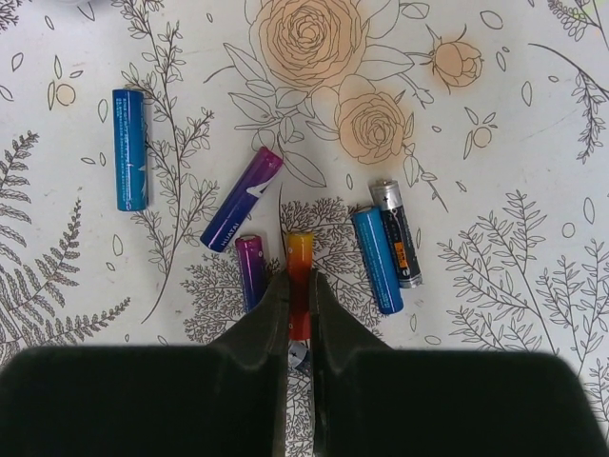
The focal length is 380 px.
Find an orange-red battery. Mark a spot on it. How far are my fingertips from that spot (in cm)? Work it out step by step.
Where the fingertips would meet: pixel (301, 280), depth ≈ 14.9 cm
Orange-red battery: pixel (299, 248), depth ≈ 14.2 cm
Forward = object depth − fingertip depth = 14.2 − 14.9 = -0.7 cm
Right of the fingertips ≈ -0.1 cm
Down from the fingertips ≈ -1.3 cm
Total distance = √(forward² + right² + down²) = √((-0.7)² + (-0.1)² + (-1.3)²) = 1.5 cm
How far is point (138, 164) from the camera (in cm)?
13.5
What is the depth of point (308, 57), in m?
0.137
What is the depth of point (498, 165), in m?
0.148
